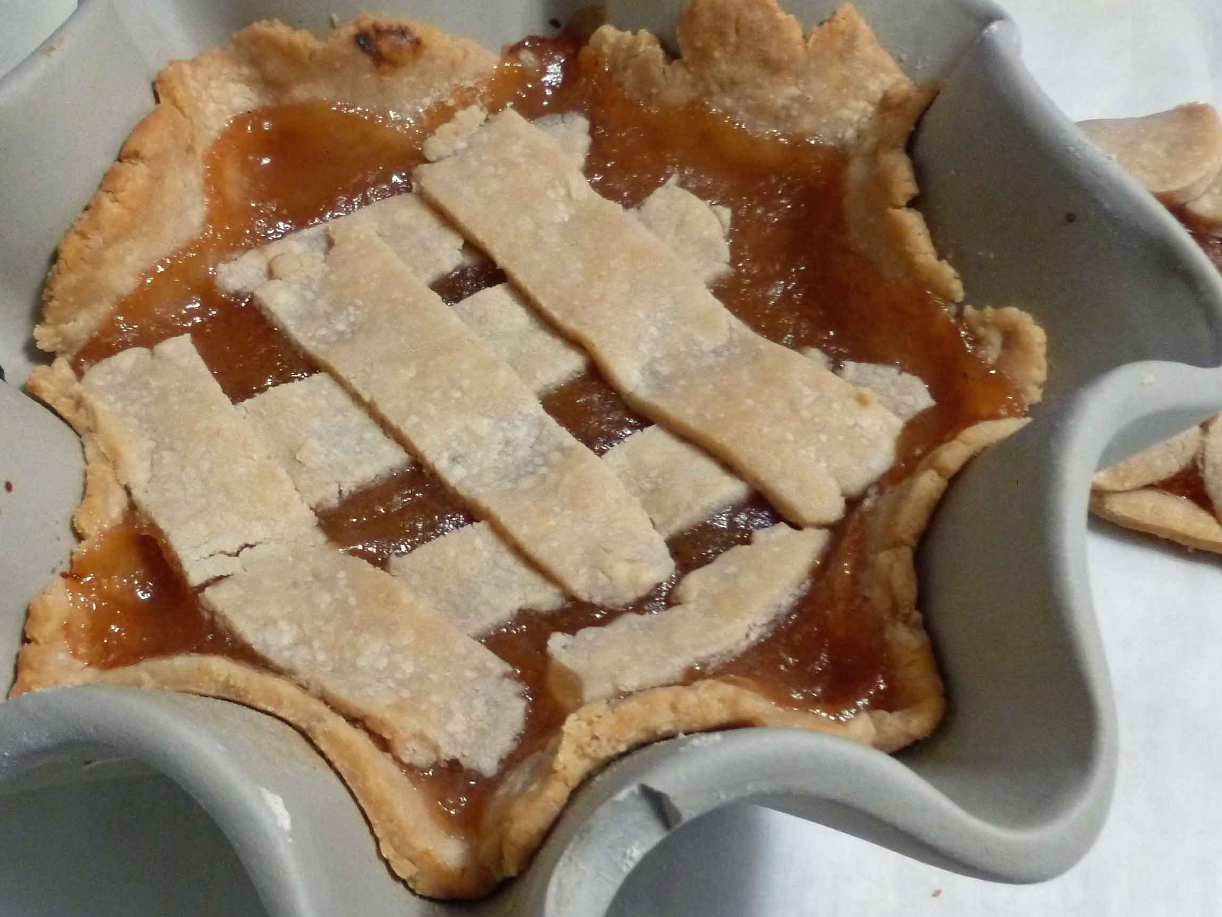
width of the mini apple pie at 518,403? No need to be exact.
Maybe 5 in.
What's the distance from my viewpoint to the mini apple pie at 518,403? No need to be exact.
Roughly 9 in.
